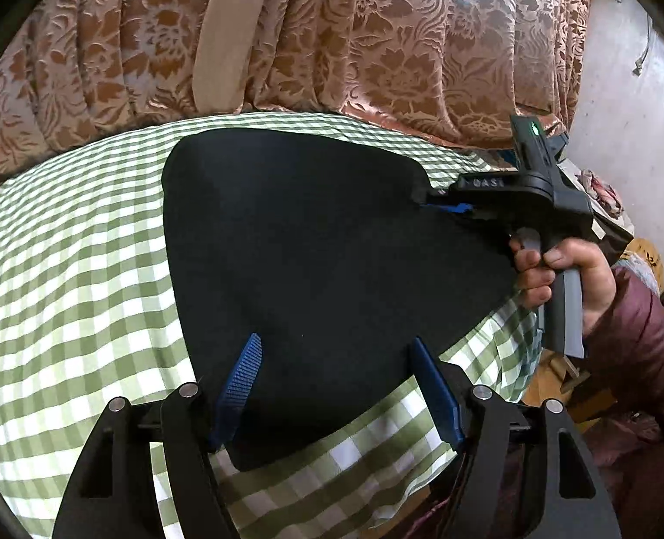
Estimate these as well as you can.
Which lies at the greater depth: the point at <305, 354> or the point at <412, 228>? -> point at <412, 228>
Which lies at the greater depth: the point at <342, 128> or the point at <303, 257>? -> point at <342, 128>
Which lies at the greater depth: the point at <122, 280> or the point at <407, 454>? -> point at <122, 280>
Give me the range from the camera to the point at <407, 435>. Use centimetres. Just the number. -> 13.5
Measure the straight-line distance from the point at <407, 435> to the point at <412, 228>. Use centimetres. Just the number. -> 16.5
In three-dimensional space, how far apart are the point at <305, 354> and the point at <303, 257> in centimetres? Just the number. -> 6.8
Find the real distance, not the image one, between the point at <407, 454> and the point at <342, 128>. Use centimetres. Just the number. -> 52.1
